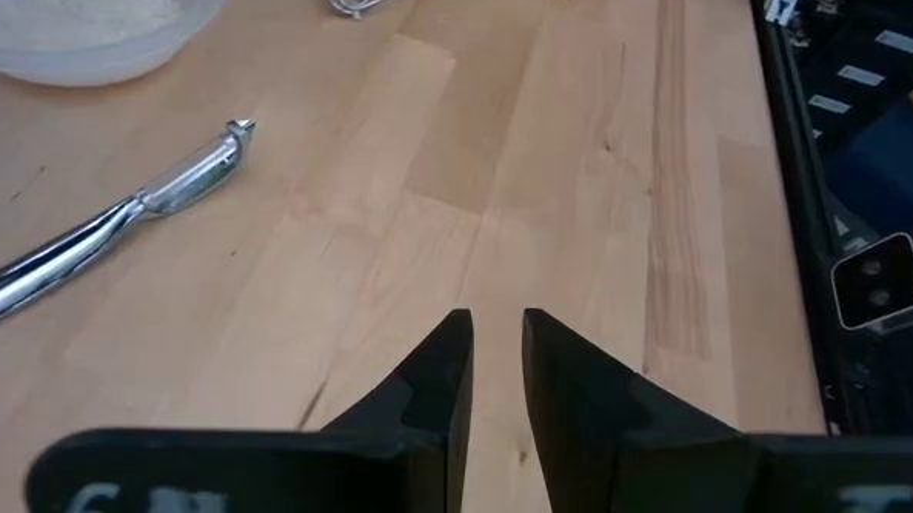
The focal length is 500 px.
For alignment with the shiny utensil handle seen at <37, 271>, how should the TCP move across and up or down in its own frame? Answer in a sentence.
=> Move 17.9 cm to the left and 2.6 cm down.
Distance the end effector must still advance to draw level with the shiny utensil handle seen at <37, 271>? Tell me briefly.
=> About 8.9 cm, forward only.
